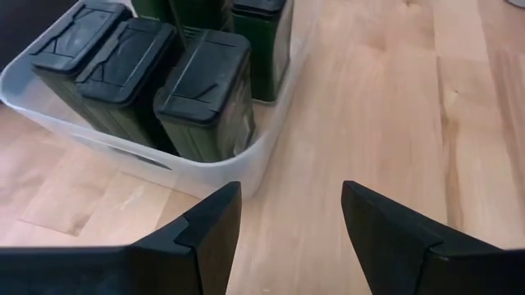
- What distance is the lid at pixel (192, 97) from the robot's fingertips?
- 6.0 centimeters
